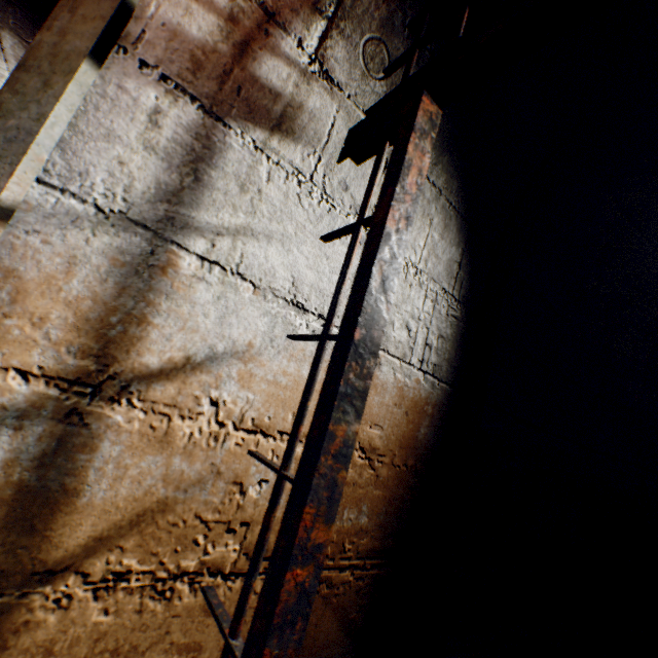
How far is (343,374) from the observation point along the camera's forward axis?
601 mm

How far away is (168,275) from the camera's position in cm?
71

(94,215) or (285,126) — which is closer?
(94,215)

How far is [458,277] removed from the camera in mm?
1378

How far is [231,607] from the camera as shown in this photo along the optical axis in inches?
30.7

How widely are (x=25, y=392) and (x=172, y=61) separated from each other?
73cm

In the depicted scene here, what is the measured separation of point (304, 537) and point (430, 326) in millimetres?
906

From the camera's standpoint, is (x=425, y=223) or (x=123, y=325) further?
(x=425, y=223)

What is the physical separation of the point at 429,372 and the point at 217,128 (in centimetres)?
103

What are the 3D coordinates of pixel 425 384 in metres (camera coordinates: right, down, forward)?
(0.36, 0.21, 1.24)

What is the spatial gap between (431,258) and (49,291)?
1142 mm

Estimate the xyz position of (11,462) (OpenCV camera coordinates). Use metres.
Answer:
(-0.54, 0.22, 0.56)

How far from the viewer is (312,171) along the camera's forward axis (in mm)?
938

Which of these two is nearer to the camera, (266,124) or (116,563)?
(116,563)

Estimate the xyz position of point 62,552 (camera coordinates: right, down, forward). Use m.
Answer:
(-0.48, 0.40, 0.59)

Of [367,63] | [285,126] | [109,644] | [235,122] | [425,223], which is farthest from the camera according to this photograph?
[425,223]

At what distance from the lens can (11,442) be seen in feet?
1.82

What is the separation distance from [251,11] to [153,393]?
0.95 meters

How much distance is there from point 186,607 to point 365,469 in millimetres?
561

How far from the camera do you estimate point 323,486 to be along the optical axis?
0.57 meters

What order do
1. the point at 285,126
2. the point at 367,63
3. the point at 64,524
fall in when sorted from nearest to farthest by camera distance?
the point at 64,524, the point at 285,126, the point at 367,63

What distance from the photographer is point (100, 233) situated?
0.64 meters

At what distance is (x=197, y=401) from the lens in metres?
0.74
